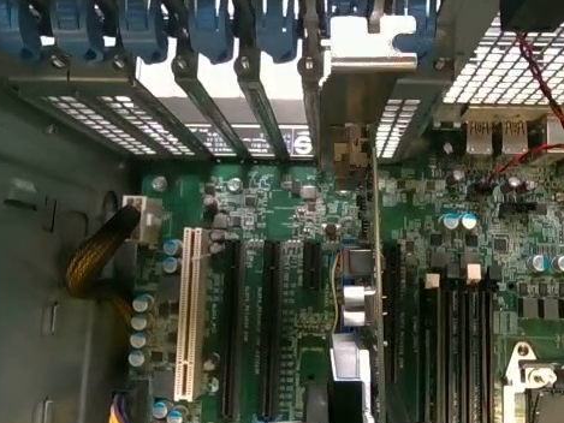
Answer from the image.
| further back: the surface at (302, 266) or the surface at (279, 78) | The surface at (302, 266). |
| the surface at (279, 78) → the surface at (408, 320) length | 145 mm. |
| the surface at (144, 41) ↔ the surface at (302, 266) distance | 143 mm. |
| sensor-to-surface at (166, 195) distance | 264 mm. |
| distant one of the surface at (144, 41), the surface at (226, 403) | The surface at (226, 403). |
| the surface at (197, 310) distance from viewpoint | 241 mm. |
